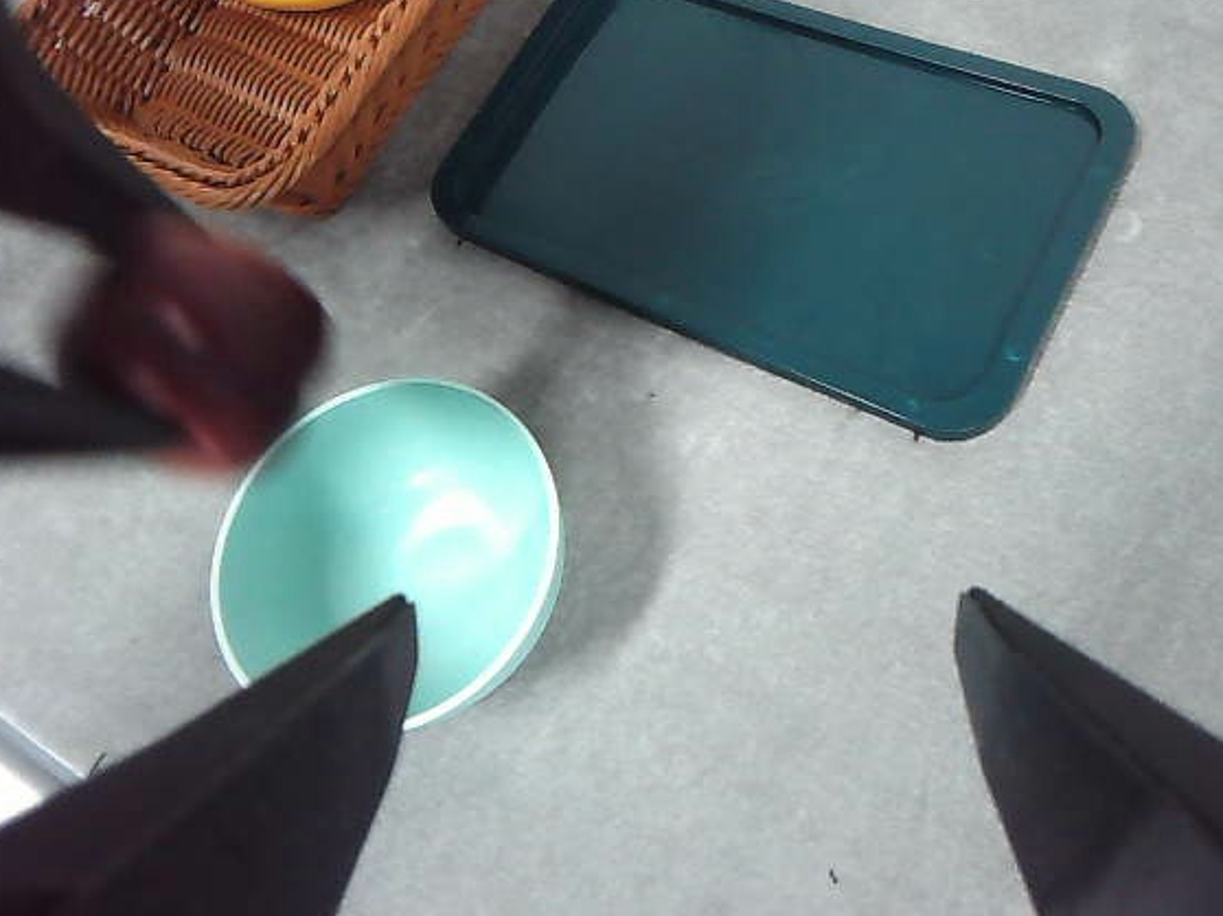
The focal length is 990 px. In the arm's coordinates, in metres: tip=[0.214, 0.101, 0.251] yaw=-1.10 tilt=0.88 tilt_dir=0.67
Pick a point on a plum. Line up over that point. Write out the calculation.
Plum: pixel (193, 338)
Spot straight below the gripper: (840, 799)
Gap right in the picture ≈ -0.120 m
Gap up in the picture ≈ 0.078 m
Picture right, in the arm's axes = (cos(yaw), sin(yaw)) = (cos(-1.10), sin(-1.10)) = (0.454, -0.891)
Picture up, in the arm's axes = (-sin(yaw), cos(yaw)) = (0.891, 0.454)
Move = gap right × picture right + gap up × picture up = -0.120 × (0.454, -0.891) + 0.078 × (0.891, 0.454) = (0.015, 0.142) m
New position = tip + move = (0.214, 0.101) + (0.015, 0.142) = (0.229, 0.243) m
Length of the move = √(0.015² + 0.142²) = 0.143 m
Lined up already (within 0.02 m)? 0.143 ≥ 0.02, so no
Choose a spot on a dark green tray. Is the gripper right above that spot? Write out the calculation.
Dark green tray: pixel (787, 185)
Spot straight below the gripper: (840, 799)
Gap right in the picture ≈ -0.005 m
Gap up in the picture ≈ 0.236 m
Picture right, in the arm's axes = (cos(yaw), sin(yaw)) = (cos(-1.10), sin(-1.10)) = (0.454, -0.891)
Picture up, in the arm's axes = (-sin(yaw), cos(yaw)) = (0.891, 0.454)
Move = gap right × picture right + gap up × picture up = -0.005 × (0.454, -0.891) + 0.236 × (0.891, 0.454) = (0.208, 0.112) m
New position = tip + move = (0.214, 0.101) + (0.208, 0.112) = (0.422, 0.213) m
Length of the move = √(0.208² + 0.112²) = 0.236 m
Lined up (within 0.02 m)? 0.236 ≥ 0.02, so no
